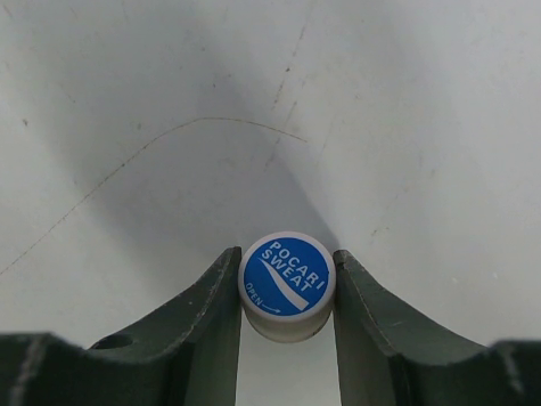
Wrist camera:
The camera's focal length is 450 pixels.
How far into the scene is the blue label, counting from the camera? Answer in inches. Relative to the camera, the blue label sits at a depth of 5.0 inches.
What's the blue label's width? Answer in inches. In reality, the blue label is 0.9 inches wide.
